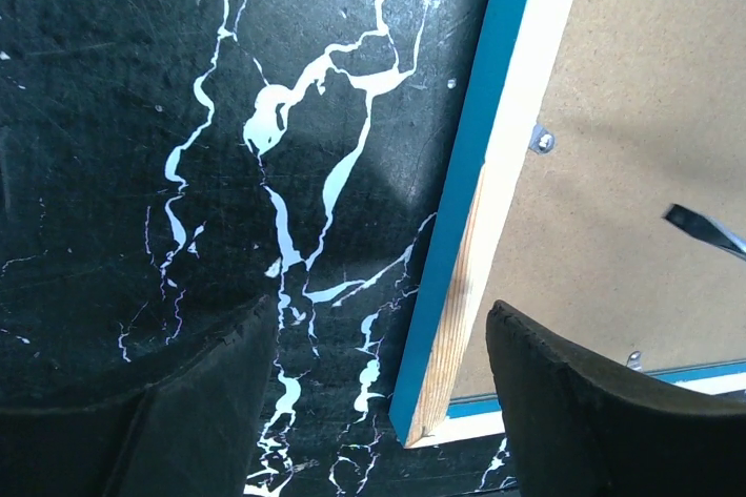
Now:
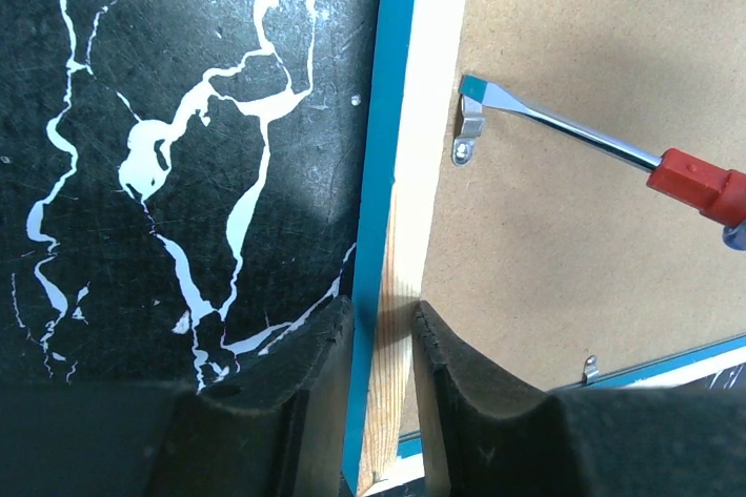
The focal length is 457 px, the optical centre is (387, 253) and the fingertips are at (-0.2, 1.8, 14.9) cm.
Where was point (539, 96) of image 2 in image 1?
[624, 95]
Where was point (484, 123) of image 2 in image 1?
[569, 117]
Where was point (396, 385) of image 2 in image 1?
[455, 349]
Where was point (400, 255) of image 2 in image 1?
[477, 232]
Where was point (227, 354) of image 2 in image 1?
[306, 301]
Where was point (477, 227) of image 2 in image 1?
[547, 213]
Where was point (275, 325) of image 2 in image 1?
[350, 281]
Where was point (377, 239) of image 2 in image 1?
[460, 213]
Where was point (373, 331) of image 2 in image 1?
[443, 298]
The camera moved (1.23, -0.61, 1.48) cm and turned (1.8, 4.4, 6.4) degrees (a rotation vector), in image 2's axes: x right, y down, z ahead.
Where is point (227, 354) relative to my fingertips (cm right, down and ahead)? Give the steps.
Match in image 1: (306, 301)
Lens distortion: small
Corrected for the turn = (306, 301) rotated by (-1.8, -4.4, -6.4) degrees = (276, 327)
Parallax in x = 276 - 227 = 49 px
Pixels from centre = 276 - 387 = -111 px
Depth = (focal length * move right - pixels from centre * move ahead) / parallax = (457 * 1.23 - (-111) * 1.48) / 49 = (562.11 - (-164.28)) / 49 = 726.39 / 49 = 14.8 cm
Right of the camera = (x - centre x) * depth / focal length = (227 - 387) * 14.8 / 457 = -5.2 cm
Down from the camera = (y - centre y) * depth / focal length = (354 - 253) * 14.8 / 457 = 3.3 cm
From the fingertips = (right, down, depth) - fingertips = (-5.2, 3.3, 14.8) - (-0.2, 1.8, 14.9) = (-5.0, 1.5, -0.1) cm
Between the fingers? maybe
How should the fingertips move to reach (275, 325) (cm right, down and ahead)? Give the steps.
Match in image 1: (350, 281)
Lens distortion: small
Corrected for the turn = (350, 281) rotated by (-1.8, -4.4, -6.4) degrees = (319, 302)
Parallax in x = 319 - 275 = 44 px
Pixels from centre = 319 - 387 = -68 px
Depth = (focal length * move right - pixels from centre * move ahead) / parallax = (457 * 1.23 - (-68) * 1.48) / 44 = (562.11 - (-100.64)) / 44 = 662.75 / 44 = 15.1 cm
Right of the camera = (x - centre x) * depth / focal length = (275 - 387) * 15.1 / 457 = -3.7 cm
Down from the camera = (y - centre y) * depth / focal length = (325 - 253) * 15.1 / 457 = 2.4 cm
From the fingertips = (right, down, depth) - fingertips = (-3.7, 2.4, 15.1) - (-0.2, 1.8, 14.9) = (-3.5, 0.6, 0.2) cm
Between the fingers? maybe
